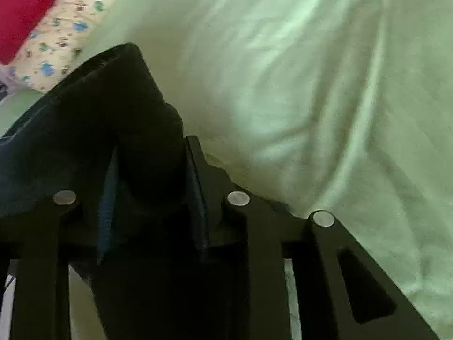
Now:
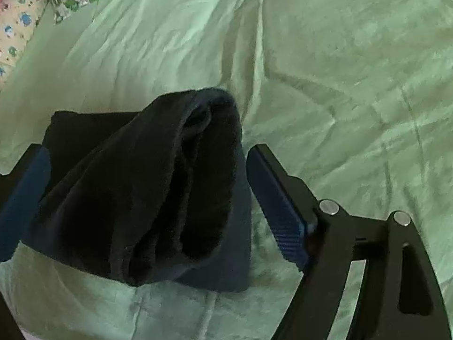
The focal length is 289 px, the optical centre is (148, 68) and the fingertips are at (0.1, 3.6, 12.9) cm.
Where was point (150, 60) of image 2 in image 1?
[229, 55]
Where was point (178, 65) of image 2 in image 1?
[259, 74]
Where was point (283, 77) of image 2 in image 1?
[390, 162]
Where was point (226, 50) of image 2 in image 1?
[325, 73]
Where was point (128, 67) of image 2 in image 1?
[202, 57]
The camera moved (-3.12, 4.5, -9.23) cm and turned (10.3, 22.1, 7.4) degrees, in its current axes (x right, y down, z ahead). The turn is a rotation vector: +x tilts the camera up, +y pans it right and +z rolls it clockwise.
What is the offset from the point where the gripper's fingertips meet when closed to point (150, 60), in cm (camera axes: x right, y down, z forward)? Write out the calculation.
In image 1: (229, 55)
Lens distortion: small
With the camera's turn undone = (229, 55) rotated by (-10.3, -22.1, -7.4) degrees = (117, 104)
Disparity in y = 104 - 60 = 44 px
Pixels from centre = 104 - 68 = 36 px
Depth = (focal length * move down - pixels from centre * move ahead) / disparity = (289 * 4.5 - 36 * (-9.23)) / 44 = (1300.5 - (-332.28)) / 44 = 1632.78 / 44 = 37.1 cm
Right of the camera = (x - centre x) * depth / focal length = (150 - 148) * 37.1 / 289 = 0.3 cm
Down from the camera = (y - centre y) * depth / focal length = (60 - 68) * 37.1 / 289 = -1.0 cm
From the fingertips = (right, down, depth) - fingertips = (0.3, -1.0, 37.1) - (0.1, 3.6, 12.9) = (0.2, -4.6, 24.2) cm
Between the fingers? no
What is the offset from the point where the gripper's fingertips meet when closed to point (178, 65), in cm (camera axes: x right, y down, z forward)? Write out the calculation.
In image 1: (259, 74)
Lens distortion: small
With the camera's turn undone = (259, 74) rotated by (-10.3, -22.1, -7.4) degrees = (146, 118)
Disparity in y = 118 - 65 = 53 px
Pixels from centre = 118 - 68 = 50 px
Depth = (focal length * move down - pixels from centre * move ahead) / disparity = (289 * 4.5 - 50 * (-9.23)) / 53 = (1300.5 - (-461.5)) / 53 = 1762 / 53 = 33.2 cm
Right of the camera = (x - centre x) * depth / focal length = (178 - 148) * 33.2 / 289 = 3.4 cm
Down from the camera = (y - centre y) * depth / focal length = (65 - 68) * 33.2 / 289 = -0.3 cm
From the fingertips = (right, down, depth) - fingertips = (3.4, -0.3, 33.2) - (0.1, 3.6, 12.9) = (3.3, -3.9, 20.3) cm
Between the fingers? no
